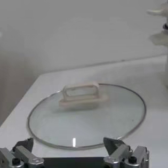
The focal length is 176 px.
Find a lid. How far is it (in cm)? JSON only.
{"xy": [87, 114], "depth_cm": 41.0}
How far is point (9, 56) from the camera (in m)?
0.783
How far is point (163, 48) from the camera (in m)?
0.670
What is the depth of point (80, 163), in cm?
17.2
